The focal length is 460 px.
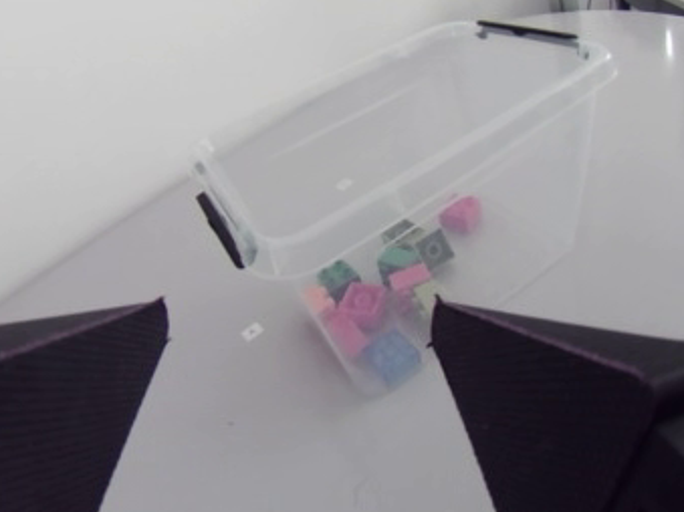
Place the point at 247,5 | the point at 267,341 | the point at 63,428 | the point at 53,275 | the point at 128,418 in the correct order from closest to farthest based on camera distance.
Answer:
the point at 63,428 < the point at 128,418 < the point at 267,341 < the point at 53,275 < the point at 247,5

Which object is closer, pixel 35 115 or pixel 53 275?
pixel 35 115

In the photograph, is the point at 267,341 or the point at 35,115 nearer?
the point at 267,341

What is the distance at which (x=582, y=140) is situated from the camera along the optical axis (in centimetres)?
31.1

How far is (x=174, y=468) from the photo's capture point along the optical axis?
1.037 ft

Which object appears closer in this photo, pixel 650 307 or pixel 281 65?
pixel 650 307

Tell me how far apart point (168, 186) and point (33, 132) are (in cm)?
23.9

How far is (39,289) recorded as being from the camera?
0.57 m

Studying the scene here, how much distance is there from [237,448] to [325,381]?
87 mm

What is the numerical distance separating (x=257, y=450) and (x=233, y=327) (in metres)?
0.14

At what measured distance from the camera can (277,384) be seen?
1.185 ft

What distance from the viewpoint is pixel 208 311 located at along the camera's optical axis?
1.477 feet

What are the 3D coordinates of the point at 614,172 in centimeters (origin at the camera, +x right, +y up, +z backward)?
(29.9, 8.0, -42.9)

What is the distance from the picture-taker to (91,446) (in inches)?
2.90

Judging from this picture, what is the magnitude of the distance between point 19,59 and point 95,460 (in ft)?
2.07

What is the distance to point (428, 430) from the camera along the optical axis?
298mm

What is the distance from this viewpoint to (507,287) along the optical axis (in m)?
0.36

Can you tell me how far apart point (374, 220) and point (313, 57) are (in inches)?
26.15

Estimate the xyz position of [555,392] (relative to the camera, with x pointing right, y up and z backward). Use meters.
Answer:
(0.036, -0.023, -0.068)

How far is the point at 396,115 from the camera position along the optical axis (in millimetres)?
395

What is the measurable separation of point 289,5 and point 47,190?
1.665ft

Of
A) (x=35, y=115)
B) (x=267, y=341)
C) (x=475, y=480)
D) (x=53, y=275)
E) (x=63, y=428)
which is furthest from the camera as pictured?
(x=53, y=275)

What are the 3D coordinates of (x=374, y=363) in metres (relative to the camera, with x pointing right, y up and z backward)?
(0.023, -0.075, -0.313)
